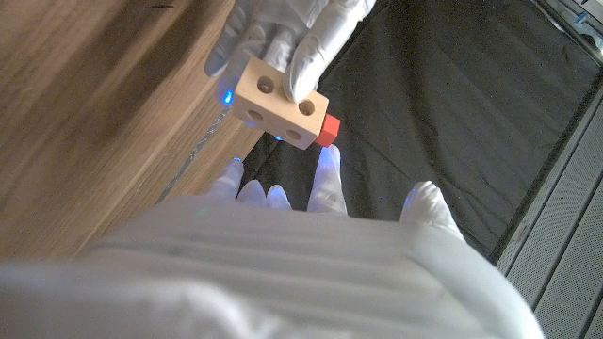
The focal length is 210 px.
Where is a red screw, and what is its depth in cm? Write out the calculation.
Pixel: (325, 131)
Edge pixels: (322, 146), (334, 117)
Apparent span = √((334 − 322)² + (146 − 117)²) = 31 px
Actual span ≈ 2.4 cm
Depth = focal length × actual span / apparent span = 210 × 2.4 / 31 = 16.3 cm
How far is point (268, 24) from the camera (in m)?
0.177
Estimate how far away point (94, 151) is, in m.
0.213
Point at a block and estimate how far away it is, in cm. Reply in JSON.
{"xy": [280, 104], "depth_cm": 15.2}
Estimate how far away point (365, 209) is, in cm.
66.6
